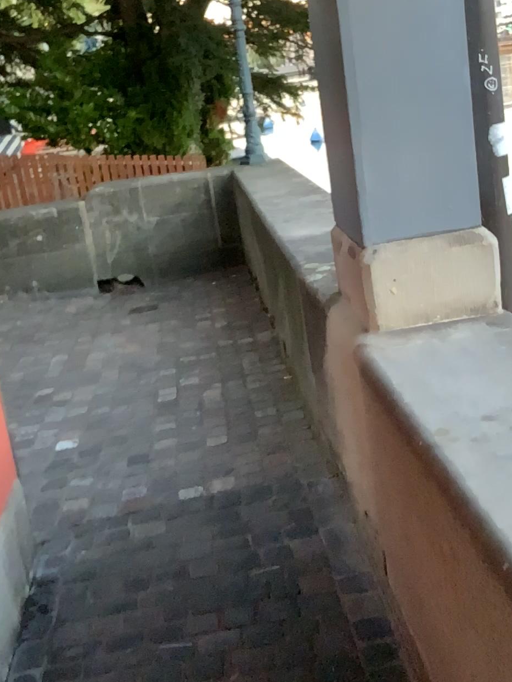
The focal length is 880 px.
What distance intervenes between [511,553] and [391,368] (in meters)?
0.75

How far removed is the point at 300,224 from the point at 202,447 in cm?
110

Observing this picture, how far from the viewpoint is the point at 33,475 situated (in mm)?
3305

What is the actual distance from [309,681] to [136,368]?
2.68m

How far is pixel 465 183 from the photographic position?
215cm

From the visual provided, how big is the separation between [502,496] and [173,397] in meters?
2.81

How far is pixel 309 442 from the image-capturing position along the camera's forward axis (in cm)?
332

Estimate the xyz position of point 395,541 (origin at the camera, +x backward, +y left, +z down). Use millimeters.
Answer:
(-1971, -306, 436)

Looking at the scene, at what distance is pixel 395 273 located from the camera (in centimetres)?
219

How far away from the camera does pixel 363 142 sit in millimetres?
2107

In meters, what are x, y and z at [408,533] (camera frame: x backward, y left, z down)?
(-1.86, -0.31, 0.39)

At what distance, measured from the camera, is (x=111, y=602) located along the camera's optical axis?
2.51m

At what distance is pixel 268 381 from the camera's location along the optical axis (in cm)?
412

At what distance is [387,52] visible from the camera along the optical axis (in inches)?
80.3

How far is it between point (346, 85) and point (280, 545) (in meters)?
1.35

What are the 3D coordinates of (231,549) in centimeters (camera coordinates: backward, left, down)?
(-268, 7, 62)

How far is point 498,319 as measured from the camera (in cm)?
221
